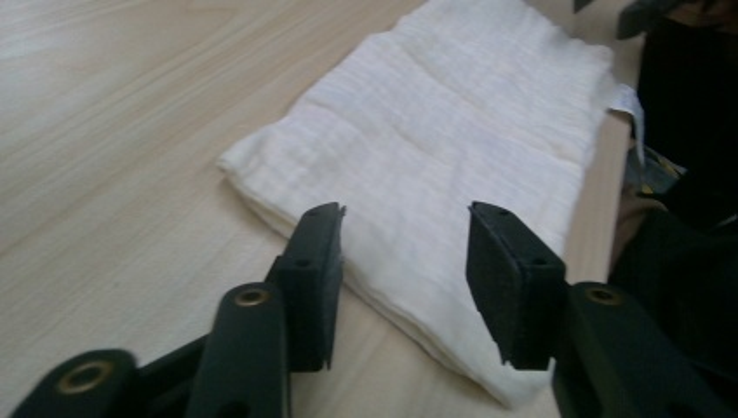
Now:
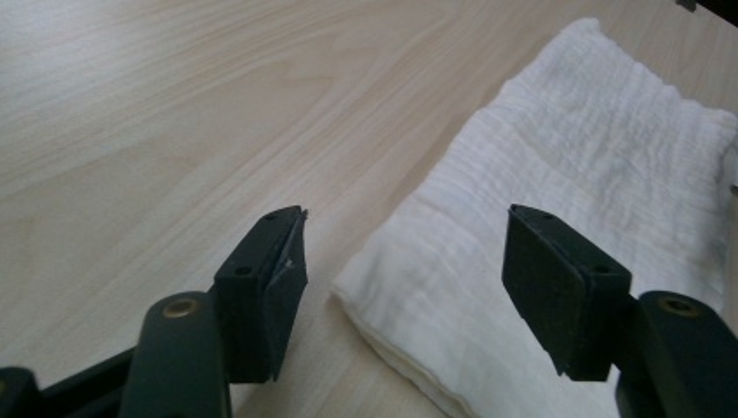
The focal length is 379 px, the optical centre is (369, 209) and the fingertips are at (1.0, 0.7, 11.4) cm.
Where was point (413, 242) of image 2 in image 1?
[298, 131]
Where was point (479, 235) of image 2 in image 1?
[360, 127]
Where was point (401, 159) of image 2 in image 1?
[299, 76]
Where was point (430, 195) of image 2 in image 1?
[317, 95]
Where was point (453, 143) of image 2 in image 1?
[345, 59]
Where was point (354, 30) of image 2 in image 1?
out of view
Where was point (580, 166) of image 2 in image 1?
[466, 83]
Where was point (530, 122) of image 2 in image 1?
[419, 45]
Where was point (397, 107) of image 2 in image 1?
[298, 35]
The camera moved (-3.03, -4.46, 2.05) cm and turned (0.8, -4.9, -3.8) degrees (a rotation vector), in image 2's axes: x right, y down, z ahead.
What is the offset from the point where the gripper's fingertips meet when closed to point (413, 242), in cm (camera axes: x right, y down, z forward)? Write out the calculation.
In image 1: (298, 131)
Lens distortion: small
With the camera's turn undone = (298, 131) rotated by (-0.8, 4.9, 3.8) degrees = (336, 134)
Parallax in y = 134 − 242 = -108 px
Pixels from centre = 134 − 209 = -75 px
Depth = (focal length × move down − pixels from centre × move ahead) / parallax = (379 × (-4.46) − (-75) × 2.05) / (-108) = (-1690.34 − (-153.75)) / (-108) = -1536.59 / (-108) = 14.2 cm
Right of the camera = (x − centre x) × depth / focal length = (413 − 369) × 14.2 / 379 = 1.6 cm
Down from the camera = (y − centre y) × depth / focal length = (242 − 209) × 14.2 / 379 = 1.2 cm
Offset = (right, down, depth) − fingertips = (1.6, 1.2, 14.2) − (1.0, 0.7, 11.4) = (0.6, 0.5, 2.8) cm
Is that point where the fingertips would close? no
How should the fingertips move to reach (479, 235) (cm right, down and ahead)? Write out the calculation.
In image 1: (360, 127)
Lens distortion: small
With the camera's turn undone = (360, 127) rotated by (-0.8, 4.9, 3.8) degrees = (398, 133)
Parallax in y = 133 − 235 = -102 px
Pixels from centre = 133 − 209 = -76 px
Depth = (focal length × move down − pixels from centre × move ahead) / parallax = (379 × (-4.46) − (-76) × 2.05) / (-102) = (-1690.34 − (-155.8)) / (-102) = -1534.54 / (-102) = 15.0 cm
Right of the camera = (x − centre x) × depth / focal length = (479 − 369) × 15.0 / 379 = 4.4 cm
Down from the camera = (y − centre y) × depth / focal length = (235 − 209) × 15.0 / 379 = 1.0 cm
Offset = (right, down, depth) − fingertips = (4.4, 1.0, 15.0) − (1.0, 0.7, 11.4) = (3.4, 0.3, 3.6) cm
Is that point where the fingertips would close? no
